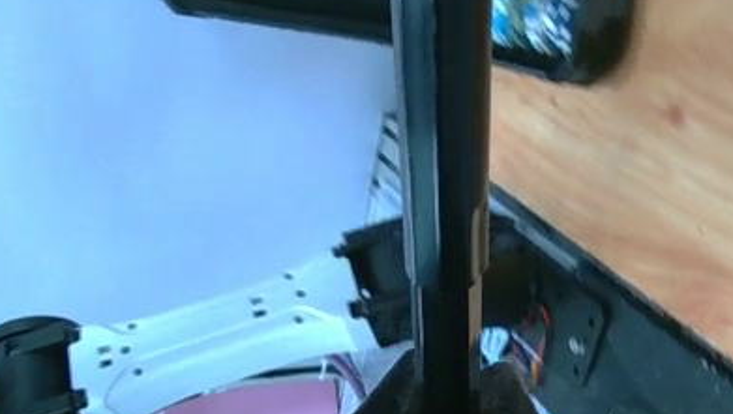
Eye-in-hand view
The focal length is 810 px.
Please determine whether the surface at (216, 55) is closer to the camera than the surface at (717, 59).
no
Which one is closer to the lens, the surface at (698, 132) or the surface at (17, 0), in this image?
the surface at (698, 132)
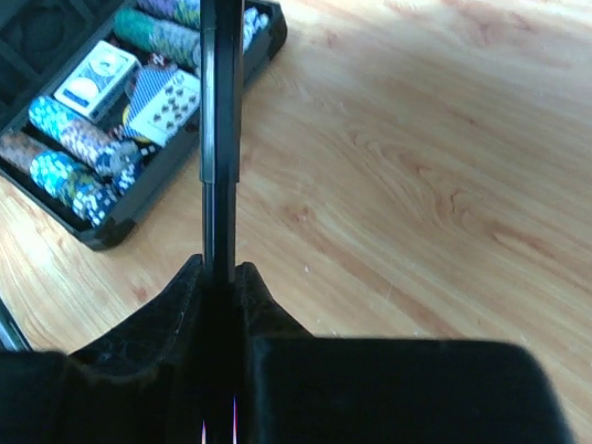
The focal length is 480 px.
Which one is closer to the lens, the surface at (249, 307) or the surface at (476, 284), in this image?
the surface at (249, 307)
